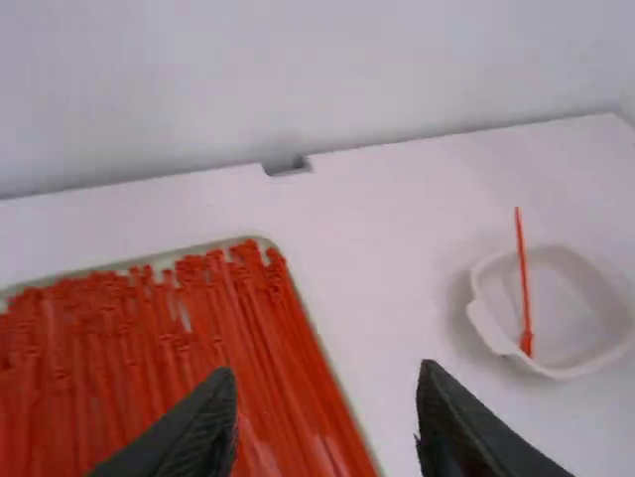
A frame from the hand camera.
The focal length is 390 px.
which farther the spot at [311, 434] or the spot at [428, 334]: spot at [428, 334]
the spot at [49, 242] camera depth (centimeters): 37.4
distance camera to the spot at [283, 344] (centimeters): 35.1
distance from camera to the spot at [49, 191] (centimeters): 43.2
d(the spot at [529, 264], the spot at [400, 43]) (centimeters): 32.7
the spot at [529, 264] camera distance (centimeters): 48.1
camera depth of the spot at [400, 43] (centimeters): 49.9
